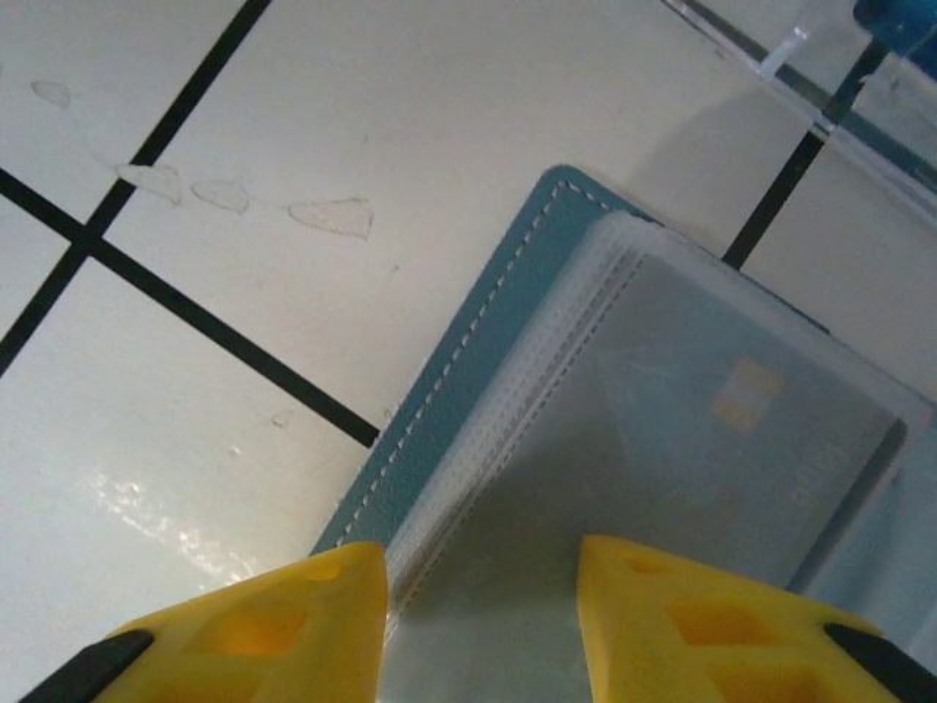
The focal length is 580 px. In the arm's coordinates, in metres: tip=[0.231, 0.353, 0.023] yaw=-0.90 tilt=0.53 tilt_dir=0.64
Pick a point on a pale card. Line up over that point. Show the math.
Pale card: pixel (732, 440)
Going straight down, the gripper lands at: (480, 569)
Gap right in the image ≈ 0.041 m
Gap up in the image ≈ 0.020 m
Image right, in the arm's axes = (cos(yaw), sin(yaw)) = (cos(-0.90), sin(-0.90)) = (0.622, -0.783)
Image up, in the arm's axes = (-sin(yaw), cos(yaw)) = (0.783, 0.622)
Move = gap right * image right + gap up * image up = 0.041 * (0.622, -0.783) + 0.020 * (0.783, 0.622) = (0.041, -0.020) m
Goal = tip + move = (0.231, 0.353) + (0.041, -0.020) = (0.272, 0.333) m
Length of the move = sqrt(0.041^2 + (-0.020)^2) = 0.046 m
Lined up to begin with (within 0.02 m)? 0.046 >= 0.02, so no
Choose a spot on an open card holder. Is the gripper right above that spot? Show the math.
Open card holder: pixel (439, 396)
Going straight down, the gripper lands at: (480, 569)
Gap right in the image ≈ -0.007 m
Gap up in the image ≈ 0.028 m
Image right, in the arm's axes = (cos(yaw), sin(yaw)) = (cos(-0.90), sin(-0.90)) = (0.622, -0.783)
Image up, in the arm's axes = (-sin(yaw), cos(yaw)) = (0.783, 0.622)
Move = gap right * image right + gap up * image up = -0.007 * (0.622, -0.783) + 0.028 * (0.783, 0.622) = (0.018, 0.023) m
Goal = tip + move = (0.231, 0.353) + (0.018, 0.023) = (0.249, 0.376) m
Length of the move = sqrt(0.018^2 + 0.023^2) = 0.029 m
Lined up (within 0.02 m)? 0.029 >= 0.02, so no
